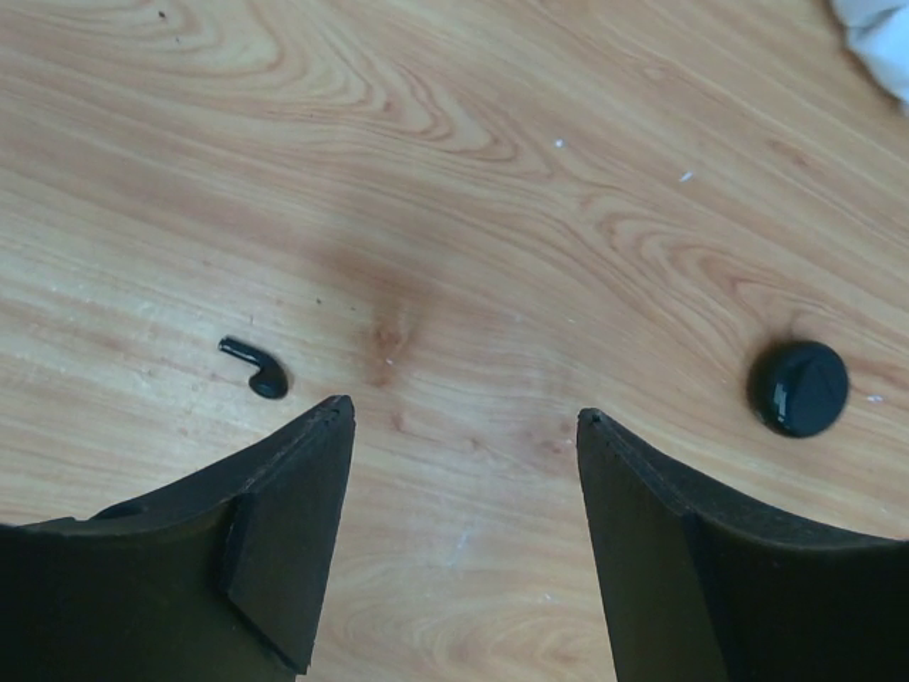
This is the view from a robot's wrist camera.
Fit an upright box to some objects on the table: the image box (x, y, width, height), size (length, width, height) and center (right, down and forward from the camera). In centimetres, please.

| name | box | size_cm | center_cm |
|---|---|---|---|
| black round cap | [749, 341, 100, 97] | [4.6, 4.5, 2.0] | [16.6, 2.2, 26.9] |

